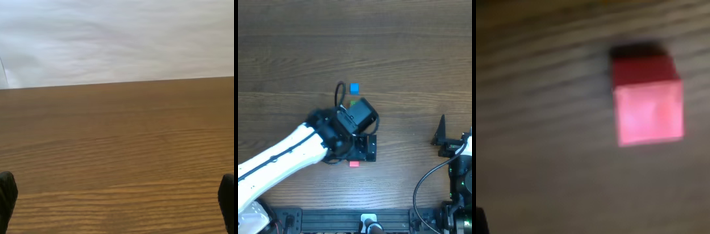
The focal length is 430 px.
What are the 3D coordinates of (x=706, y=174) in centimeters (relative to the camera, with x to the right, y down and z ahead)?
(5.7, 2.9, 21.0)

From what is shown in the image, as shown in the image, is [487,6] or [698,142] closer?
[487,6]

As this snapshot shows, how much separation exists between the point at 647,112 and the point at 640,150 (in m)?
0.045

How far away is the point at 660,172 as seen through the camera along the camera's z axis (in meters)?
0.209

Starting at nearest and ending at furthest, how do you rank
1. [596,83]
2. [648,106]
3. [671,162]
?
[648,106] → [596,83] → [671,162]

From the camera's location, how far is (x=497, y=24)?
17.1 centimetres

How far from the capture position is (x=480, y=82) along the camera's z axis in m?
0.184

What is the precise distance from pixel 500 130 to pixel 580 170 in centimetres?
4.0

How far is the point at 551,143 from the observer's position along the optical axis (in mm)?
199

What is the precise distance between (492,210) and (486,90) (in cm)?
6.3

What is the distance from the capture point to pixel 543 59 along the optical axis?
0.179 m

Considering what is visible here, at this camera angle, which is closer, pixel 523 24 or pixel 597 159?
pixel 523 24

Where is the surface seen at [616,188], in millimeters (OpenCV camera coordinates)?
(12, 35, 212)

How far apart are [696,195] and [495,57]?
0.117 m

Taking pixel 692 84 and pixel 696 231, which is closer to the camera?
pixel 692 84

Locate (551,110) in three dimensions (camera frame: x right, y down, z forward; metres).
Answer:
(-0.017, -0.003, 0.191)

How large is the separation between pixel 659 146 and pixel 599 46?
0.188 feet

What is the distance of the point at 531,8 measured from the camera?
0.168 metres

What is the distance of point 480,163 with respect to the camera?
0.668 feet

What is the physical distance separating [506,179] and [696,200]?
92mm

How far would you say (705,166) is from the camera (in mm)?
207

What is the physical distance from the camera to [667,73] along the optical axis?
162 millimetres

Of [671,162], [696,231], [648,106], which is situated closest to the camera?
[648,106]
